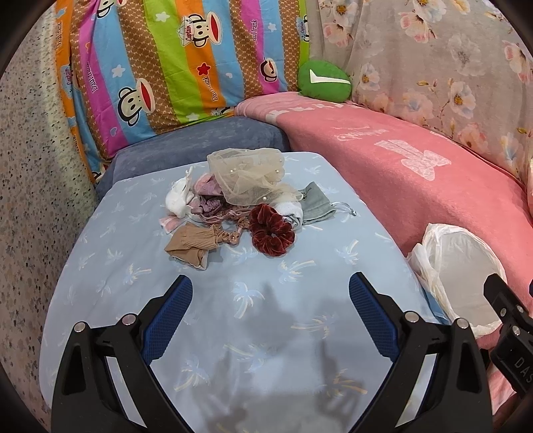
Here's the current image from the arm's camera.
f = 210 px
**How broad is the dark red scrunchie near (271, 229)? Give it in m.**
0.081 meters

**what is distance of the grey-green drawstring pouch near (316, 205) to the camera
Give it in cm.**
36.1 centimeters

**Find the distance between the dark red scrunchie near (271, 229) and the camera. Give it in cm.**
29.6 centimeters

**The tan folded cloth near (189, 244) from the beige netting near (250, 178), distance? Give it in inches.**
5.2 inches

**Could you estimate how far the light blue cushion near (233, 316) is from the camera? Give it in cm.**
22.8 centimeters

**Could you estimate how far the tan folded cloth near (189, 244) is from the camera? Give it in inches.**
10.7 inches

